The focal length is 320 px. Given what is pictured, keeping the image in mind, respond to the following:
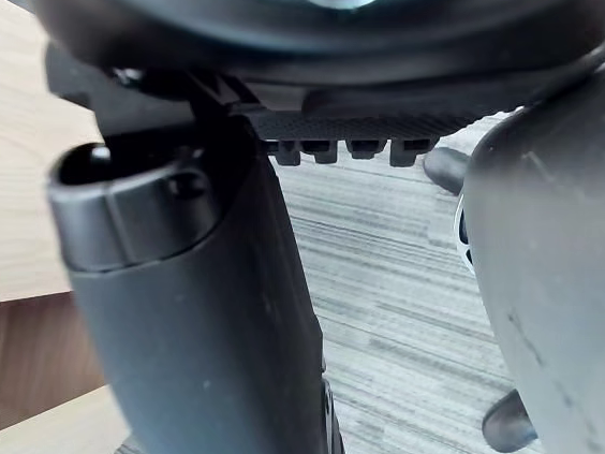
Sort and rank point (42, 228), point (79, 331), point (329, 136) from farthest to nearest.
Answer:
point (79, 331) → point (42, 228) → point (329, 136)

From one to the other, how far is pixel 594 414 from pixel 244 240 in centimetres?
8.3

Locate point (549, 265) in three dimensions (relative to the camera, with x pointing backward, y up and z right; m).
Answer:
(-0.069, -0.009, 0.055)

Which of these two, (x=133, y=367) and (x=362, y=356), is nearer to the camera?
(x=133, y=367)

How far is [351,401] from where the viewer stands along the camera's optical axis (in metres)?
0.615

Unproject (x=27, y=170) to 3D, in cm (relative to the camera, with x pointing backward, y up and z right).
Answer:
(-50.6, 8.7, -41.9)

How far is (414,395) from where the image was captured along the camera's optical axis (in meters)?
0.568

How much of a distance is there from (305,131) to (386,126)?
0.081ft

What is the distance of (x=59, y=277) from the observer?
59.3 centimetres

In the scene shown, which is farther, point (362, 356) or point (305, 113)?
point (362, 356)

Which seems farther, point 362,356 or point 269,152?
point 362,356

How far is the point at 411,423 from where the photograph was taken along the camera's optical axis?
570 mm

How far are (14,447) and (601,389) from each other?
829 millimetres

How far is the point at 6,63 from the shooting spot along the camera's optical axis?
449mm

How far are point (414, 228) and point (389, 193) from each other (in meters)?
0.078

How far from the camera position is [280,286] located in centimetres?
6.1

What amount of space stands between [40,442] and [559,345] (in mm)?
856

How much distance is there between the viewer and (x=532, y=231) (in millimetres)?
72

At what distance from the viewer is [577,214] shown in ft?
0.193

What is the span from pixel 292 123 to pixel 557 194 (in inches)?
2.57

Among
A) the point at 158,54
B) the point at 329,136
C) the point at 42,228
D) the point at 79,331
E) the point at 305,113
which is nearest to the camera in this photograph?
the point at 158,54

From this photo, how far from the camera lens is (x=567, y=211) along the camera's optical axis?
0.202 feet

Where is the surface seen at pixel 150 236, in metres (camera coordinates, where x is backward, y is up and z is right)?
(-0.047, -0.001, -0.022)
